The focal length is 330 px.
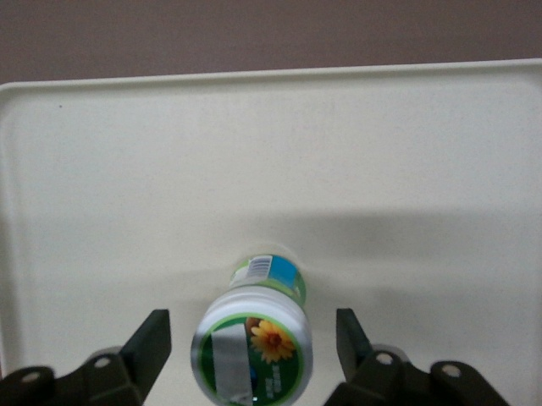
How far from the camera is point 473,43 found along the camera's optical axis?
0.652ft

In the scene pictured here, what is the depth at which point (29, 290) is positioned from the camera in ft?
0.753

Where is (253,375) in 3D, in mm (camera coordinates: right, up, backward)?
(-9, -76, -143)

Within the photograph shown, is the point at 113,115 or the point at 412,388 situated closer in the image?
the point at 412,388

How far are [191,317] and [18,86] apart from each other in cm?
19.1

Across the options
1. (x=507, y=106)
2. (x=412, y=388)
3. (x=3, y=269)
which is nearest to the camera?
(x=412, y=388)

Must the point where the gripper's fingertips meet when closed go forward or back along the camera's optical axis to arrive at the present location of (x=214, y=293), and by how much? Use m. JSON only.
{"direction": "forward", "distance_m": 0.069}

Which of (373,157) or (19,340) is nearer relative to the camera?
(373,157)

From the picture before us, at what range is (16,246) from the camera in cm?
22.6

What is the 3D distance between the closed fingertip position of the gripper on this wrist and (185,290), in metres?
0.087

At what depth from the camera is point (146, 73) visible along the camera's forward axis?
21.2 cm

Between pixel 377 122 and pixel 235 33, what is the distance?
0.106 m

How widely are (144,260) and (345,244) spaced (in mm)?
138

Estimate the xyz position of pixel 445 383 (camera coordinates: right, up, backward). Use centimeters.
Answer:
(4.6, -4.9, -8.7)

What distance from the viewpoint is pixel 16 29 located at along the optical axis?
0.700ft

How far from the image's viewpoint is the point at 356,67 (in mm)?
201

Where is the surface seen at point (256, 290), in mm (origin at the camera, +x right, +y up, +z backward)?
(-9, -40, -150)

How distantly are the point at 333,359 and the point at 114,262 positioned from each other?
0.166m

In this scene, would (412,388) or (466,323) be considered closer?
(412,388)

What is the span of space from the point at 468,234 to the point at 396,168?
0.210 feet

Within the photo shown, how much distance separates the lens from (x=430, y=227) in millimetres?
211

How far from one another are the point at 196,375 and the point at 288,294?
0.055m

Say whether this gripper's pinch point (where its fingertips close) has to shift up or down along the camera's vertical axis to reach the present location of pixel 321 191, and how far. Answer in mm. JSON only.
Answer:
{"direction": "up", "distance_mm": 61}

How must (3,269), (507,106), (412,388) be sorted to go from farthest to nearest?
(3,269) > (507,106) > (412,388)

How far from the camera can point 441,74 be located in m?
0.200

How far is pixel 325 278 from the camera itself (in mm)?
219

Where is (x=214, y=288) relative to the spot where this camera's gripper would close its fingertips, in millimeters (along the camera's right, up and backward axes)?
(-32, -5, -68)
